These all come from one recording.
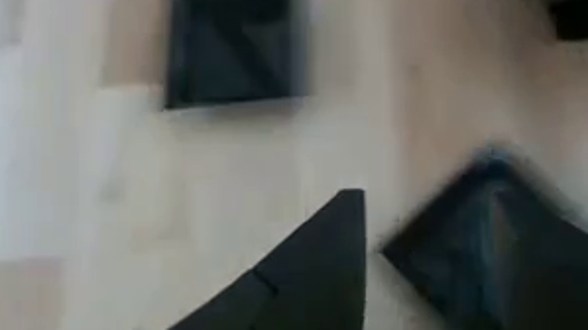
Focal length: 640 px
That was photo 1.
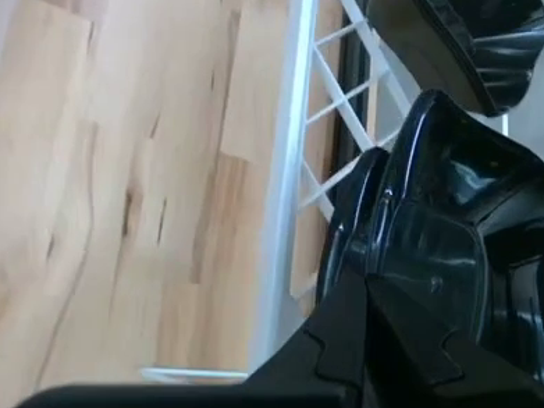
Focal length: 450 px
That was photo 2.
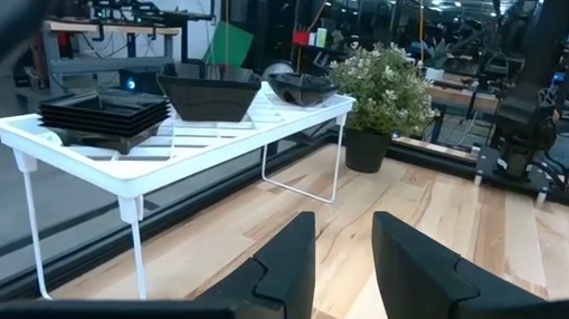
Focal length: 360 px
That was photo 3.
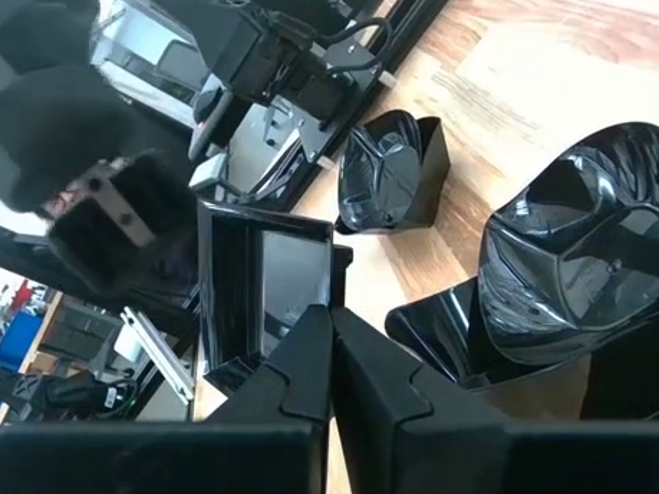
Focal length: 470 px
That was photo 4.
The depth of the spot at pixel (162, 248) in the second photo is 29 centimetres.
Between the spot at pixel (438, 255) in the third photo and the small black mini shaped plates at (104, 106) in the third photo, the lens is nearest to the spot at pixel (438, 255) in the third photo.
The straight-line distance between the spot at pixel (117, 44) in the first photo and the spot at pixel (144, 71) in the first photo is 2 centimetres.
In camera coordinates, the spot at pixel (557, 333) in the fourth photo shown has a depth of 15 centimetres.
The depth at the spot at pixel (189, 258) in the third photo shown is 38 centimetres.
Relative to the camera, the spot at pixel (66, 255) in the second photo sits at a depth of 26 centimetres.
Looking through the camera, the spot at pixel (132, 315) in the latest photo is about 59 centimetres away.
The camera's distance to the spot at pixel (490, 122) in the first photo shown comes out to 25 centimetres.
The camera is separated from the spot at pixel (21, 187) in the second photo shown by 26 centimetres.
